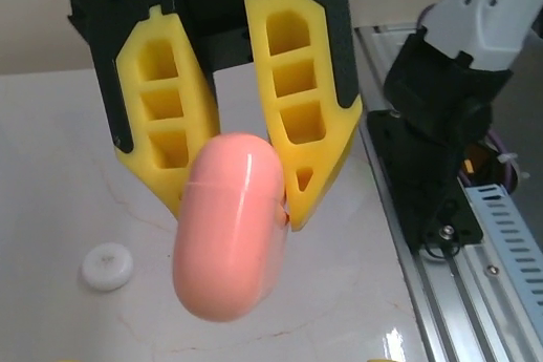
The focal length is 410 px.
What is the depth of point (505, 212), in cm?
41.5
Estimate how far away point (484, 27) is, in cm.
29.6
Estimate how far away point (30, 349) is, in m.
0.366
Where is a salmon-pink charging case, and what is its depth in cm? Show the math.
Pixel: (233, 219)
Edges: (218, 320), (247, 135)
Span in the image = sqrt((247 - 218)**2 + (320 - 135)**2) = 187 px
True span ~ 4.1 cm
Distance = focal length * true span / span in the image = 410 * 4.1 / 187 = 9.0 cm
